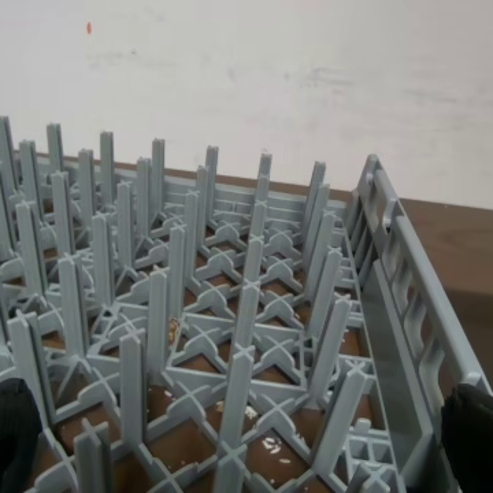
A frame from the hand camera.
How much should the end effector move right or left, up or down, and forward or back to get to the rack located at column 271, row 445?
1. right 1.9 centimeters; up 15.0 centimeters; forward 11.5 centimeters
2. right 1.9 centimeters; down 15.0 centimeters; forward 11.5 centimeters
2. right 1.9 centimeters; down 15.0 centimeters; forward 11.5 centimeters
